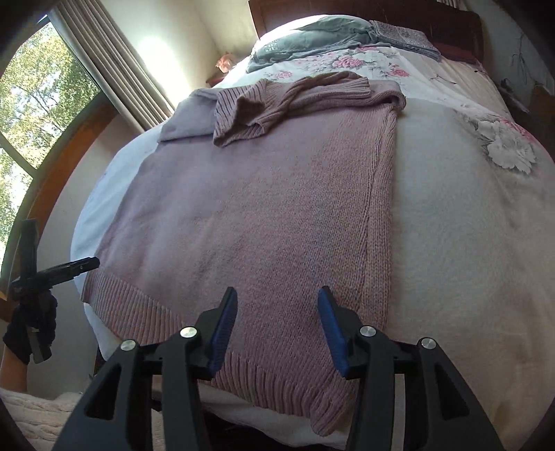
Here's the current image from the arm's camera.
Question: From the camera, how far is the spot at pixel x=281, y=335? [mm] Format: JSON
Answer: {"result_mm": 131}

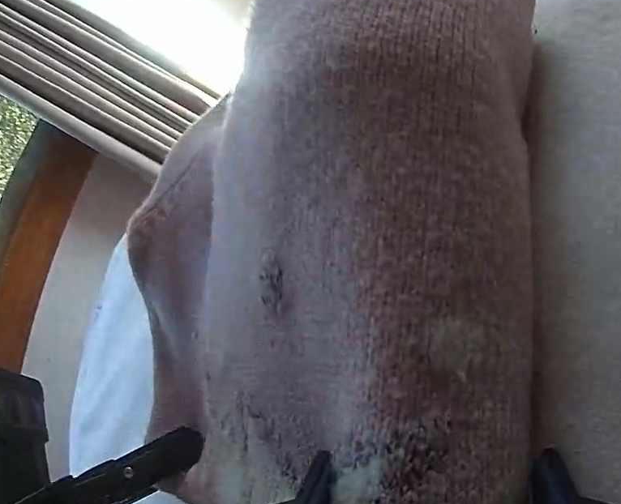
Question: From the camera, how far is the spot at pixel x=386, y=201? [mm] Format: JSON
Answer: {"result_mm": 101}

